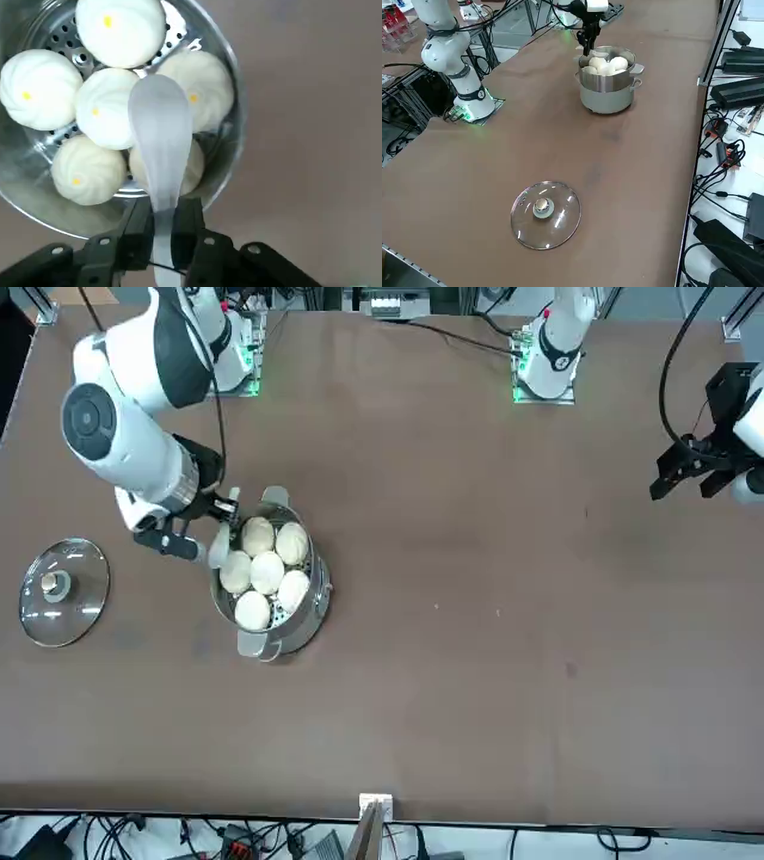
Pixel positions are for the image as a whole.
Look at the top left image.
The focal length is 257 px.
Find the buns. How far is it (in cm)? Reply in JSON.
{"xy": [119, 19], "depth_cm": 20.4}
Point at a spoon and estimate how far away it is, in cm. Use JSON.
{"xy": [161, 135], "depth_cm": 14.4}
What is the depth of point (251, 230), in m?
0.489
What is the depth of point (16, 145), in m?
0.271
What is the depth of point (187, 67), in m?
0.223
